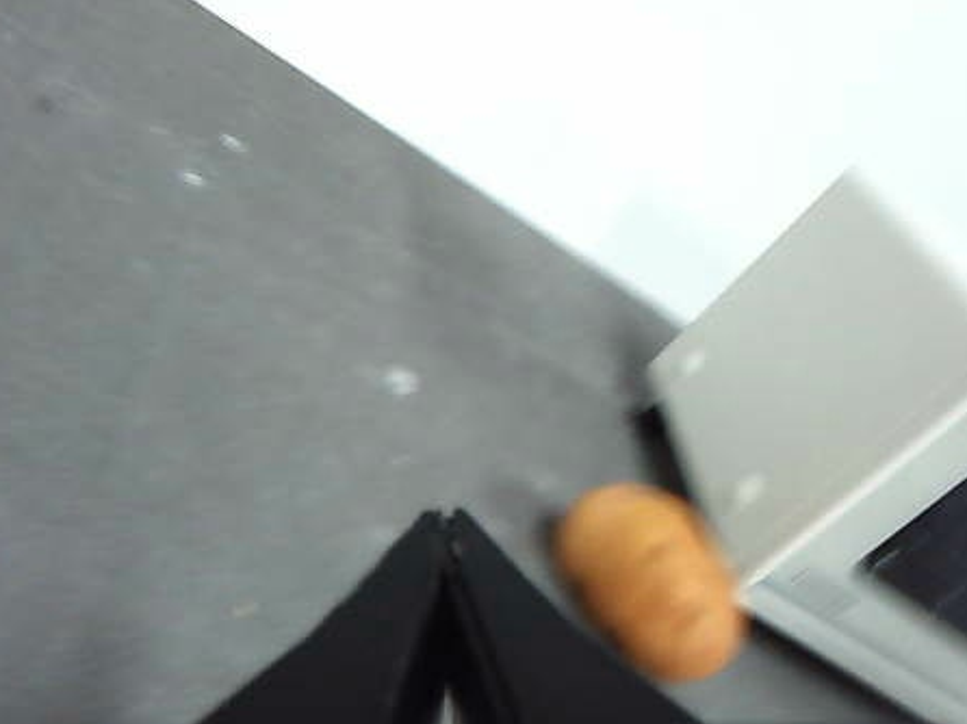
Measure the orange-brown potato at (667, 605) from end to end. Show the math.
Physical size ≈ 8.9 cm
Edges: (595, 490), (709, 672)
Size in the image = √((709 - 595)² + (672 - 490)²) = 215 px
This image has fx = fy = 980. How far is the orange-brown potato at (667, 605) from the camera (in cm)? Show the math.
Distance = focal length × physical size / size in the image = 980 × 8.9 / 215 = 40.6 cm
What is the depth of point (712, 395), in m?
0.58
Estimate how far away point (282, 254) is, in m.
0.51
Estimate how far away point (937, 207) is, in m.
0.86
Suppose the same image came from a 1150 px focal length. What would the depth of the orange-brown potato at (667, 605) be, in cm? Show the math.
Distance = focal length × physical size / size in the image = 1150 × 8.9 / 215 = 47.6 cm
